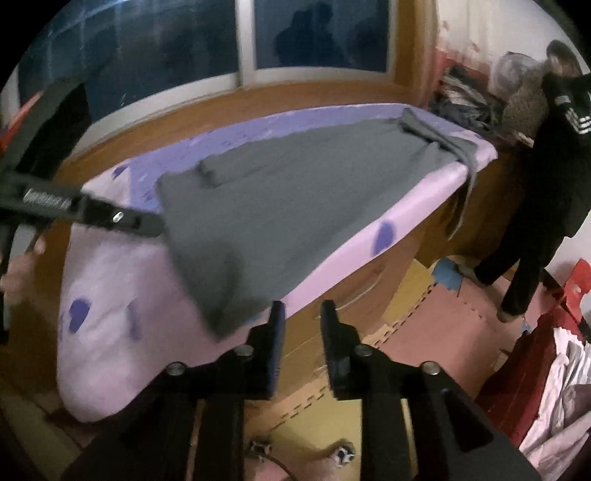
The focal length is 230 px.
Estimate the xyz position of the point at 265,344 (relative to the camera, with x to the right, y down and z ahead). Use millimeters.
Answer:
(-15, 40, 88)

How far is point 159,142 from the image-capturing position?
0.378 metres

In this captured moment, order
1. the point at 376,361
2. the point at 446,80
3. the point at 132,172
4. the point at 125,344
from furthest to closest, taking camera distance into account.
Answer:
1. the point at 446,80
2. the point at 132,172
3. the point at 125,344
4. the point at 376,361

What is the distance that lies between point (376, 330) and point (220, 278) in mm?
902

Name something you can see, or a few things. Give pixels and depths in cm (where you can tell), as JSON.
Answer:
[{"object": "bed", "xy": [122, 315], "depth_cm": 15.8}, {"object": "grey garment", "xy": [296, 207], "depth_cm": 23.7}, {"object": "black jacket", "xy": [562, 148]}]

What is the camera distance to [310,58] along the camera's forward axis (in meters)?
0.540

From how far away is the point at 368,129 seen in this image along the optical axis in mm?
384

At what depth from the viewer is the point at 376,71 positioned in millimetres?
692

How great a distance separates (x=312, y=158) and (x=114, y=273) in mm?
298

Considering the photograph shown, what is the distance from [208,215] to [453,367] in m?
1.095

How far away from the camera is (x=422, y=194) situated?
271 mm

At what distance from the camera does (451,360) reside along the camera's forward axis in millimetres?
763

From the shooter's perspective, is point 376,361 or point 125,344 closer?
point 376,361

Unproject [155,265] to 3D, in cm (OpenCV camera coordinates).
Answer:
(-14.7, 1.6, 19.7)

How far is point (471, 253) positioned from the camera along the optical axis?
45.26 inches

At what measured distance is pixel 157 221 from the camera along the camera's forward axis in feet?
0.488

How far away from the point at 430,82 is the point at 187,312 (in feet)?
4.037

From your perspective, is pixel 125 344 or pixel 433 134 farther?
pixel 433 134
